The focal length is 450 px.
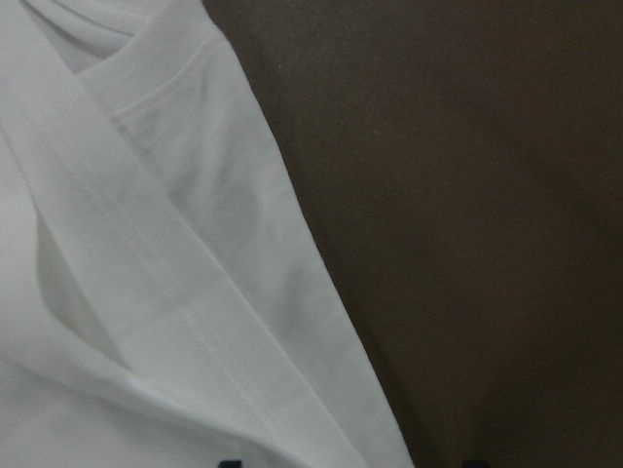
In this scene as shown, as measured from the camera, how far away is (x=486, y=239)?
153 millimetres

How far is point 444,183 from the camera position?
0.156 m

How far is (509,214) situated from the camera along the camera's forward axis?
153mm

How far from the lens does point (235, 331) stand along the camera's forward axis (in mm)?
159

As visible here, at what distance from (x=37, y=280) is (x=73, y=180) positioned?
39 mm

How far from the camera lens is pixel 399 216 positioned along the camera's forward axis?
0.157 metres

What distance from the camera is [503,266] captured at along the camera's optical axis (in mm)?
151

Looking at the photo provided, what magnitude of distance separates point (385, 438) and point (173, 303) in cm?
8.7

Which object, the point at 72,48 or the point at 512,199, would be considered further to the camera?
the point at 72,48

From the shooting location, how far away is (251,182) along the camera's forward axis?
0.163 m

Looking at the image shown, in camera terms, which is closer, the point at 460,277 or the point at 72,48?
the point at 460,277

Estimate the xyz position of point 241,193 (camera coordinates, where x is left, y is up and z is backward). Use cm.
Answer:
(2.6, 1.4, -16.3)

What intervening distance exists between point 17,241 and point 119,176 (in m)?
0.047

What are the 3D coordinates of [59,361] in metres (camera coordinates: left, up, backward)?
(0.091, -0.046, -0.161)

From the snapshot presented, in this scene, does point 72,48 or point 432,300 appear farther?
point 72,48

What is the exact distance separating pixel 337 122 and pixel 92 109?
0.094m

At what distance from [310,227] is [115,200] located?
7.4cm

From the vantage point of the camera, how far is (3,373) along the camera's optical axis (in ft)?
0.547

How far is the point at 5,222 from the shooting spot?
0.173m

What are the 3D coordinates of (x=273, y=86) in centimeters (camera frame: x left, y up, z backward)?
(1.5, 5.4, -16.7)

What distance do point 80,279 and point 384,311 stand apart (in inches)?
4.42
